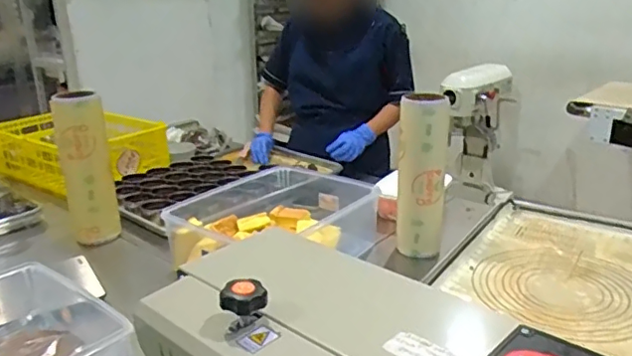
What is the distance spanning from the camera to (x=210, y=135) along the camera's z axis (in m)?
1.887

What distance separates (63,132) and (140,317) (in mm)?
762

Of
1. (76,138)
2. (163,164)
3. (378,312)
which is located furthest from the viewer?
(163,164)

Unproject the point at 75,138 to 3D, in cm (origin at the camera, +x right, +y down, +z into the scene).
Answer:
(-48.8, -7.9, 115.6)

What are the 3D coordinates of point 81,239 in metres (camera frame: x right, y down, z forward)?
(-0.492, 0.128, 1.200)

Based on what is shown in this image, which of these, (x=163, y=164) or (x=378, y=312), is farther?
(x=163, y=164)

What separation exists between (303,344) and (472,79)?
2420 mm

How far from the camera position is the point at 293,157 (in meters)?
1.771

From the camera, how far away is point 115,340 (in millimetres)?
710

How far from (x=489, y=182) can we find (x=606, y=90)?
706mm

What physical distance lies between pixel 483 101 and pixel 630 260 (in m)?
1.647

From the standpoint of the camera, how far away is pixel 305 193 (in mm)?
1475

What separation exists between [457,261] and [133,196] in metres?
0.813

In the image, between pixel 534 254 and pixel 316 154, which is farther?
pixel 316 154

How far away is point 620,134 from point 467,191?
2.406ft

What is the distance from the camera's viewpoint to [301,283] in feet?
1.718

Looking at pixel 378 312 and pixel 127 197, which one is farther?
pixel 127 197

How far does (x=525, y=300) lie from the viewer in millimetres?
975

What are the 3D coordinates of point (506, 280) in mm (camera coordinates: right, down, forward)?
(342, 185, 1026)

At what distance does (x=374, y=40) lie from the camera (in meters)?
1.698

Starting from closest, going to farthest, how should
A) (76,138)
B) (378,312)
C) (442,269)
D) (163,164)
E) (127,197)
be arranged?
1. (378,312)
2. (442,269)
3. (76,138)
4. (127,197)
5. (163,164)

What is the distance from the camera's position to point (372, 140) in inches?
66.07

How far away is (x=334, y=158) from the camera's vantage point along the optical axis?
1.659 metres
